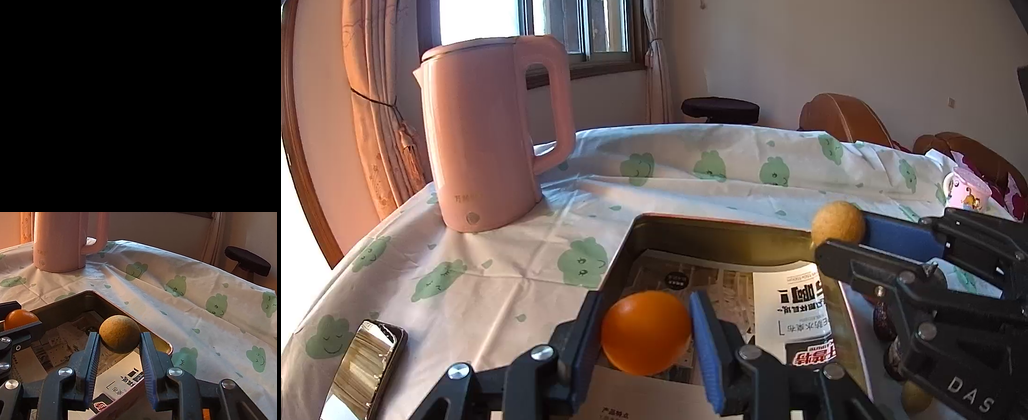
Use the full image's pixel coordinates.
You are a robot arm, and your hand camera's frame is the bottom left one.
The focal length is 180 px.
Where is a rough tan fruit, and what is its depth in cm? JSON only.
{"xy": [120, 334], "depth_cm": 10.9}
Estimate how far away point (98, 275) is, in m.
0.40
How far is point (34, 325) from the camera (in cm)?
14.3
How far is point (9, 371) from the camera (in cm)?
8.7
